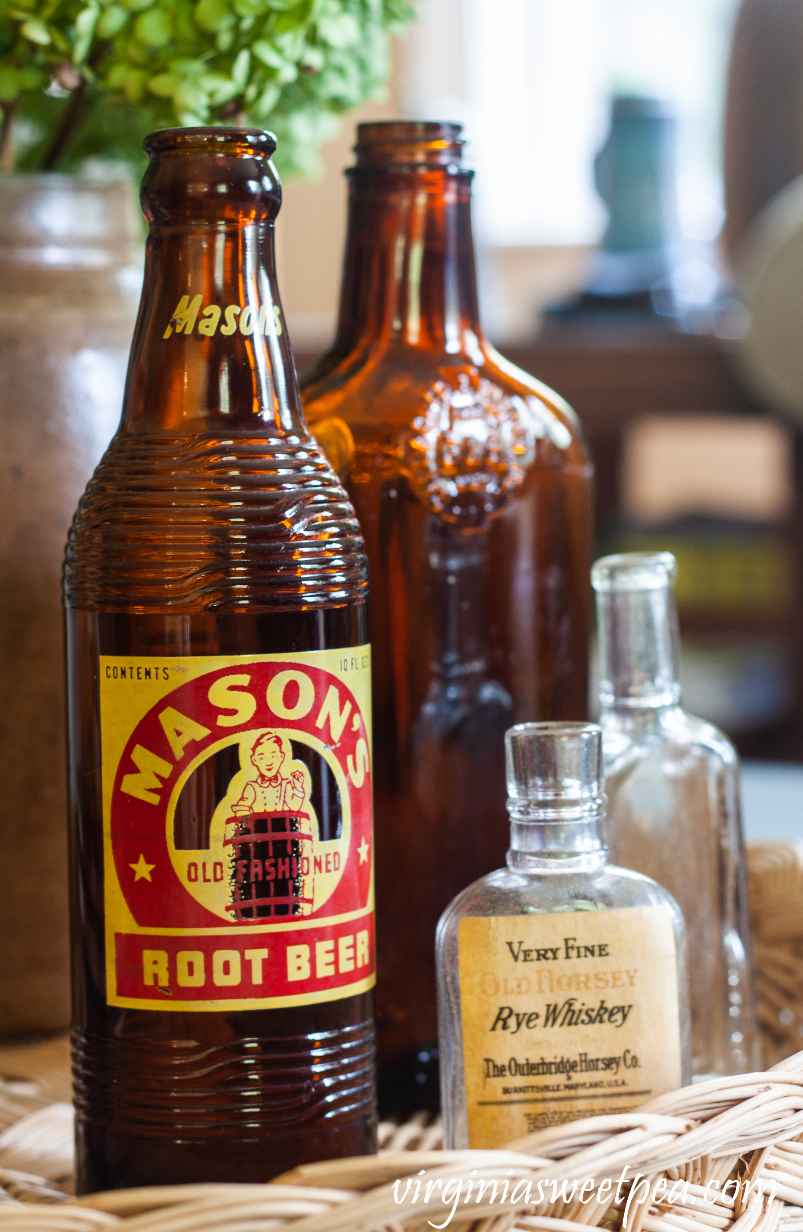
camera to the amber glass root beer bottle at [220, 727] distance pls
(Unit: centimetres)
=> 50.3 centimetres.
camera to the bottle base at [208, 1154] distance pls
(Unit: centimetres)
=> 50.9 centimetres.
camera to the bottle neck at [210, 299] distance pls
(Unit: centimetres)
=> 51.9 centimetres.
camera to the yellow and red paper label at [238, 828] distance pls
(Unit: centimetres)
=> 50.5 centimetres.
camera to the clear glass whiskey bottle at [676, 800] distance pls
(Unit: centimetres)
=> 61.0 centimetres.
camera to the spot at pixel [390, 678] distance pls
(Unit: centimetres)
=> 58.4 centimetres.
